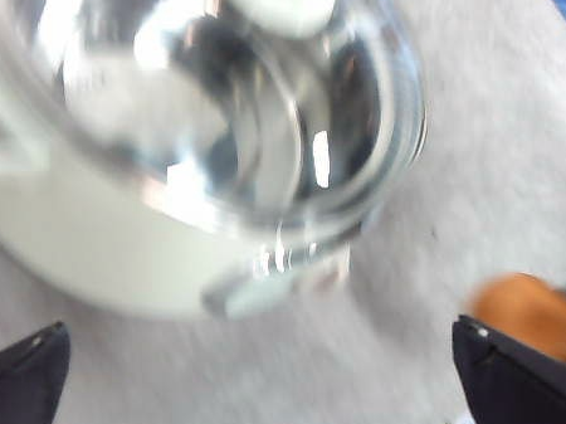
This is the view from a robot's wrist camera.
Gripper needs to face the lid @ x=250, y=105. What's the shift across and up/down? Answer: The sideways and vertical offset from the gripper's axis to the lid is 0.8 cm to the left and 0.8 cm up.
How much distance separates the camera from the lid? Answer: From the viewpoint of this photo, the lid is 40.3 cm away.
